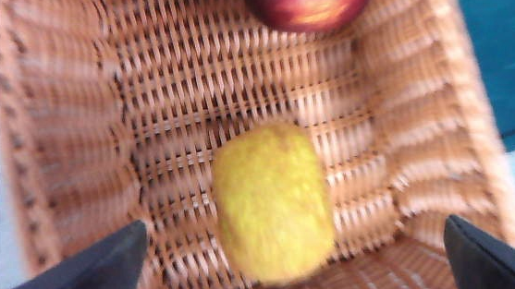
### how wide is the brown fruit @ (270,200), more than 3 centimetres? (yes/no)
Yes.

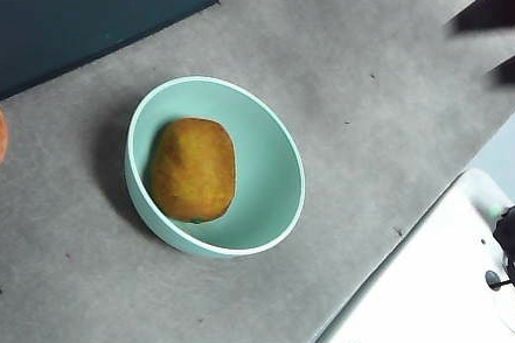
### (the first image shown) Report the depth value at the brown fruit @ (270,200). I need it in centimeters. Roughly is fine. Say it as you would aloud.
Seventeen centimetres.

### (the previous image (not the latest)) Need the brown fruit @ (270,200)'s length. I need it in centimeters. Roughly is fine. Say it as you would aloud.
Seven centimetres.

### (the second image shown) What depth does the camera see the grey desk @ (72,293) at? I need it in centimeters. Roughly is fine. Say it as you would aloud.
Thirty-one centimetres.

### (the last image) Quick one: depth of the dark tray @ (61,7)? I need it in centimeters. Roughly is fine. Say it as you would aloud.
Thirty-seven centimetres.

